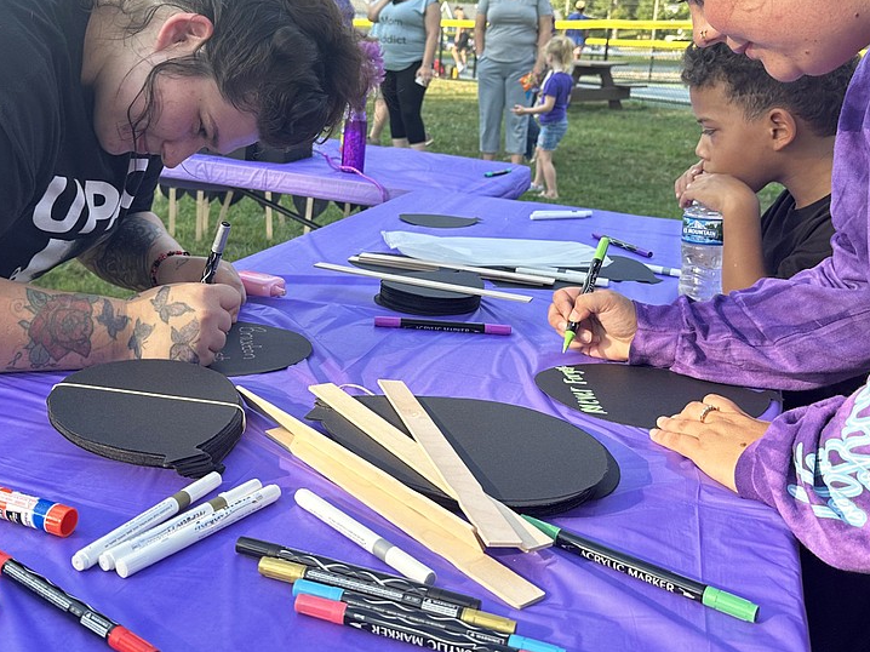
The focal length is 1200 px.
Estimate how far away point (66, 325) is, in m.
0.938
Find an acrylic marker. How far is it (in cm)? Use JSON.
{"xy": [436, 639], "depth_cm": 59.2}
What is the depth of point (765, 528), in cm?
73.3
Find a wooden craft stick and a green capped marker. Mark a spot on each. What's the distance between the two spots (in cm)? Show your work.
Wooden craft stick: pixel (395, 504), depth ≈ 72.6 cm
Green capped marker: pixel (650, 572), depth ≈ 66.7 cm
Difference in the image plane ≈ 14.3 cm
Depth difference = 72.6 - 66.7 = 5.9 cm
Distance = √(difference in the image plane² + depth difference²) = √(14.3² + 5.9²) = 15.5 cm
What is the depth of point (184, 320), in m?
0.959
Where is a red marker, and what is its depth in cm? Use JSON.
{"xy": [70, 606], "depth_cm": 60.1}
